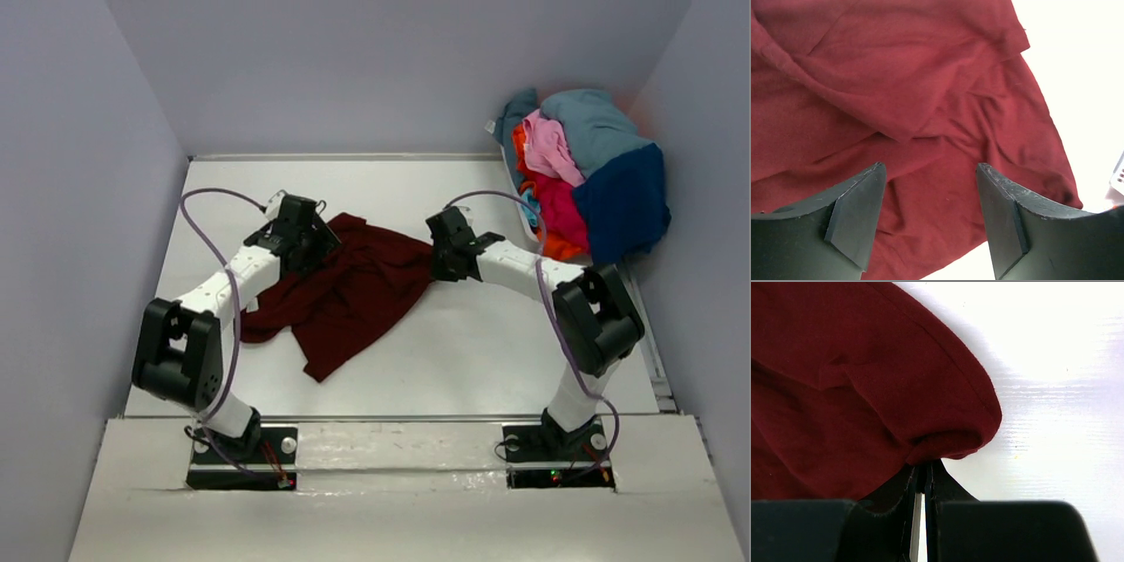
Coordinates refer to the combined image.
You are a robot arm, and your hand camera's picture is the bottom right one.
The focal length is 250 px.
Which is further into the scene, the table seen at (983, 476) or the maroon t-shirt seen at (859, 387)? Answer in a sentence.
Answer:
Of the table seen at (983, 476) and the maroon t-shirt seen at (859, 387), the camera is farther from the table.
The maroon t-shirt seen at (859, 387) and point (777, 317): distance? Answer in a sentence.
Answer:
A straight line from the maroon t-shirt seen at (859, 387) to point (777, 317) would be 0.074m long.
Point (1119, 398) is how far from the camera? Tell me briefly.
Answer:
The distance between the lens and point (1119, 398) is 0.161m.
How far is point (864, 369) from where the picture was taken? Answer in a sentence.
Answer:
From where the picture was taken, point (864, 369) is about 0.150m away.
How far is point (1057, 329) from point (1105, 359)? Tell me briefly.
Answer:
The distance separating point (1057, 329) and point (1105, 359) is roughly 0.036m.
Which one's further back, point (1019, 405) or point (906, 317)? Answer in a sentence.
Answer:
Given point (1019, 405) and point (906, 317), the farther one from the lens is point (1019, 405).
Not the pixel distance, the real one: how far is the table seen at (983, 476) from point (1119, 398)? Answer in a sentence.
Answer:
The distance of the table seen at (983, 476) from point (1119, 398) is about 0.106m.
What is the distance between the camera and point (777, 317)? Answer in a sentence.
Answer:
As far as I can tell, point (777, 317) is 0.157m from the camera.
